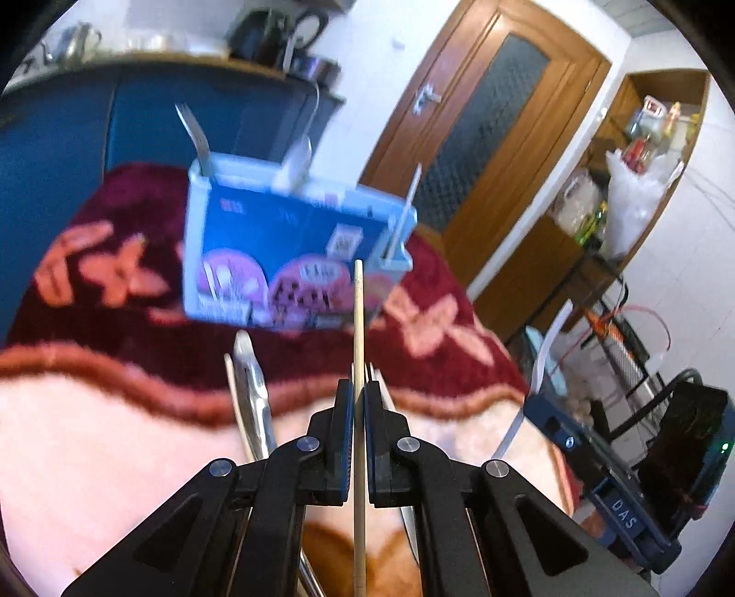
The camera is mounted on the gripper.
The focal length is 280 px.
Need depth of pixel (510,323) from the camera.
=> ~118.8 cm
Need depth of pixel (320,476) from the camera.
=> ~6.9 cm
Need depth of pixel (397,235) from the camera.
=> ~26.5 cm
